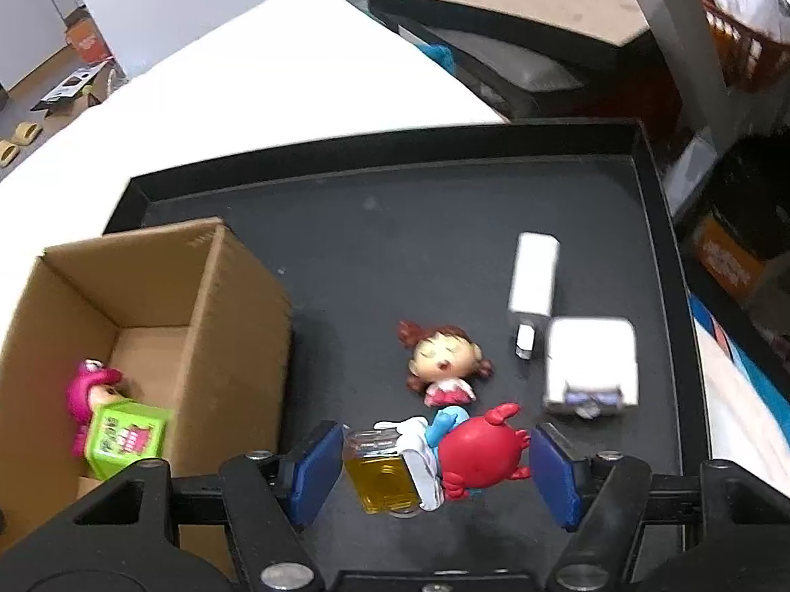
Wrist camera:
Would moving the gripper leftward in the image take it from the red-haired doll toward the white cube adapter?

No

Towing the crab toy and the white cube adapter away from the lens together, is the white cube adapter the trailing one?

No

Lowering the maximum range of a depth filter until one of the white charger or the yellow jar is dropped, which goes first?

The white charger

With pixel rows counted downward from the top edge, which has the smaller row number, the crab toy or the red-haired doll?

The red-haired doll

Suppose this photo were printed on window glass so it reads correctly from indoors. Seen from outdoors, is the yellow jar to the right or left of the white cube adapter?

Right

